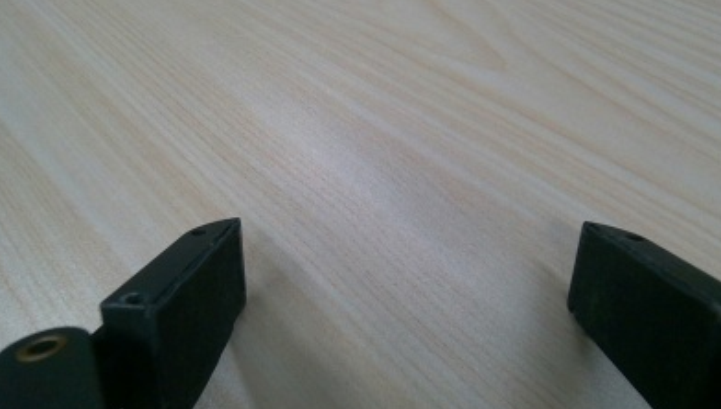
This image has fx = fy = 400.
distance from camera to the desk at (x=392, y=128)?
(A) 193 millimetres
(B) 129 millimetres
B
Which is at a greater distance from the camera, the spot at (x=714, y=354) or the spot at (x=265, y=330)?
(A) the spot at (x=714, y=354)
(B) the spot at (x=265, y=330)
B
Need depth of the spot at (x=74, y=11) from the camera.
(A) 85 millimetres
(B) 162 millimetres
B
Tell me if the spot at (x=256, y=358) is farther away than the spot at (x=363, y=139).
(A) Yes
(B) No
B
